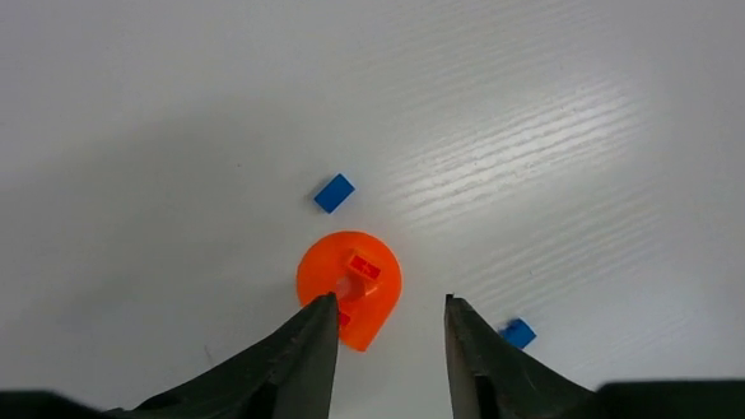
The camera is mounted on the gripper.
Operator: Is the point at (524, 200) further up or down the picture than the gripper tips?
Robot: up
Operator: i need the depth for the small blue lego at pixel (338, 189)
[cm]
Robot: 20.8 cm
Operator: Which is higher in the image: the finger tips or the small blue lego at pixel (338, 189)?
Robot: the small blue lego at pixel (338, 189)
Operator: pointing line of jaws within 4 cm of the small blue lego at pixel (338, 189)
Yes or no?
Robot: yes
